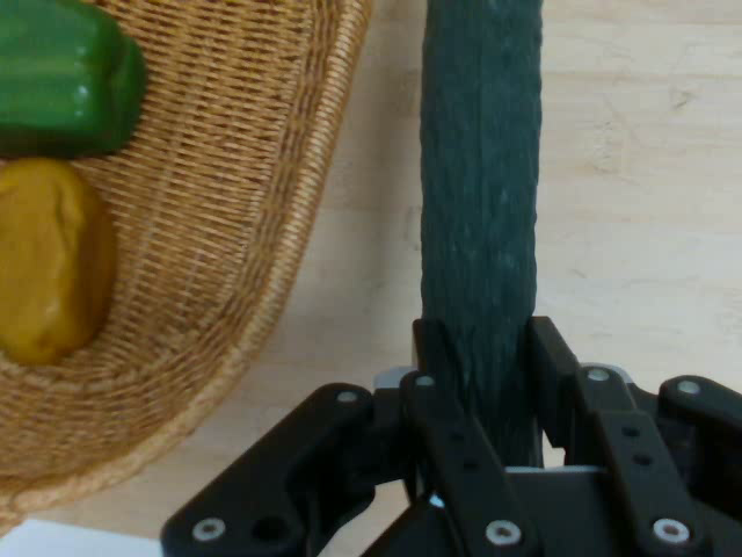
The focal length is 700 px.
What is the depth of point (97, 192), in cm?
35.3
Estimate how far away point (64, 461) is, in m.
0.31
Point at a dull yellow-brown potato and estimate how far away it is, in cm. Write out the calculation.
Pixel: (58, 238)
Edge pixels: (57, 161), (57, 360)
Span in the image = 360 - 161 = 199 px
True span ~ 8.6 cm
Depth = focal length * true span / span in the image = 700 * 8.6 / 199 = 30.3 cm
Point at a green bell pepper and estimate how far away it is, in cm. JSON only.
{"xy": [73, 74], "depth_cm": 30.4}
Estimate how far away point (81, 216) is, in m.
0.31
